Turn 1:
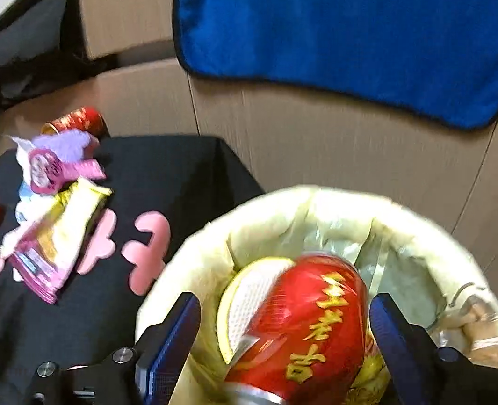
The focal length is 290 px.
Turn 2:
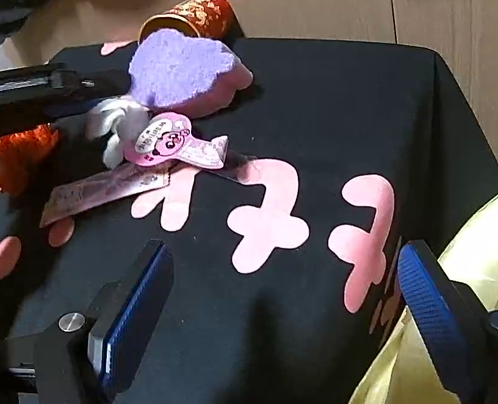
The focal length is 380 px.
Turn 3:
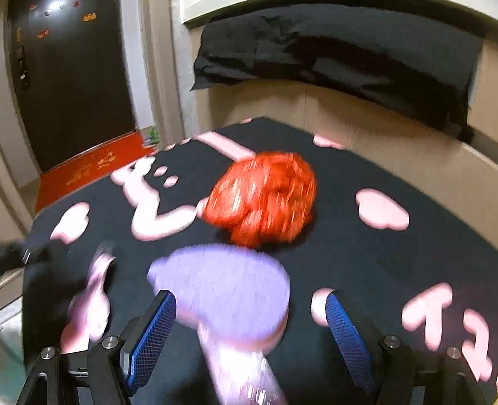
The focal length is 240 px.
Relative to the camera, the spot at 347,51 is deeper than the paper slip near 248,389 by 14.6 cm.
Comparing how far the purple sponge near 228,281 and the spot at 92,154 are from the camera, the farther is the spot at 92,154.
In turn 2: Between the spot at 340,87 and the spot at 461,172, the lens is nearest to the spot at 340,87.
